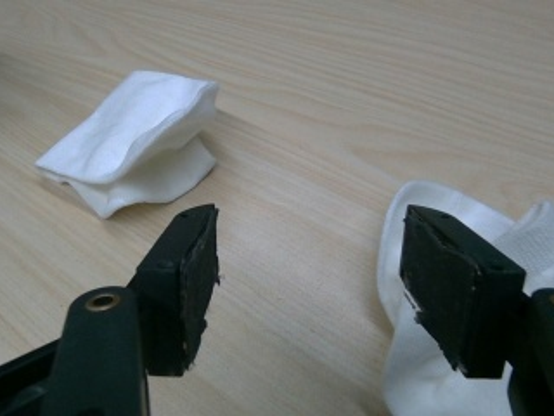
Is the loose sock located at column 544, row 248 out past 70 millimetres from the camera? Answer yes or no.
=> Yes.
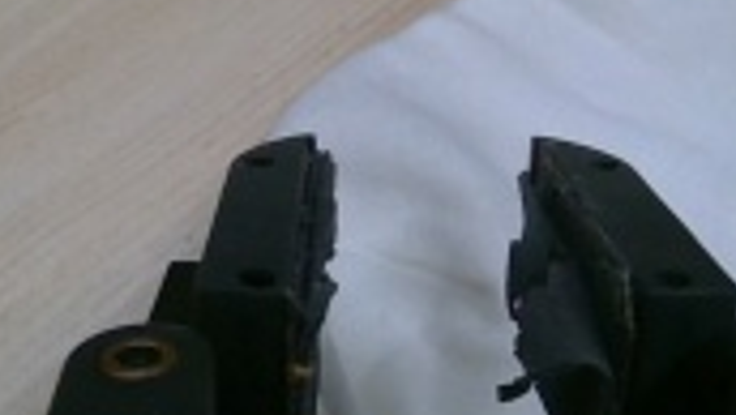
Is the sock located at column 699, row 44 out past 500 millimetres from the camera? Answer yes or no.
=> No.
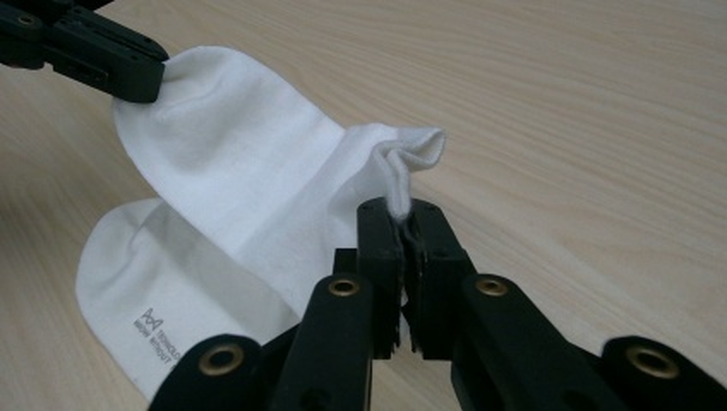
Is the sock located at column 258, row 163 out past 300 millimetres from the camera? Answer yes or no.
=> No.
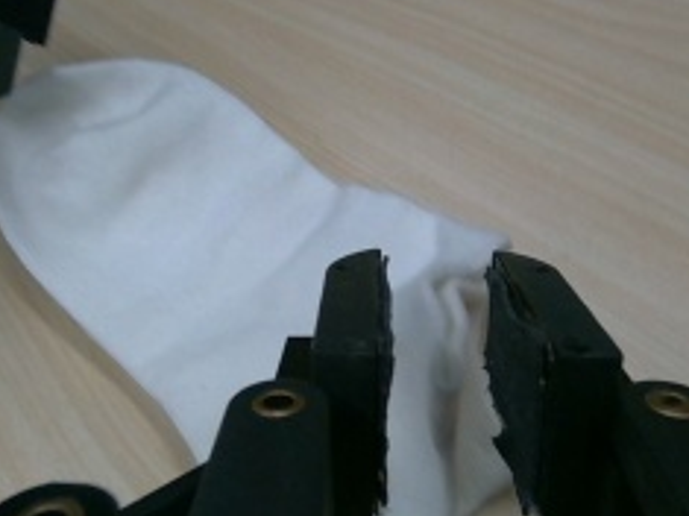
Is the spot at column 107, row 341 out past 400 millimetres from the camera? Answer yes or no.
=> No.
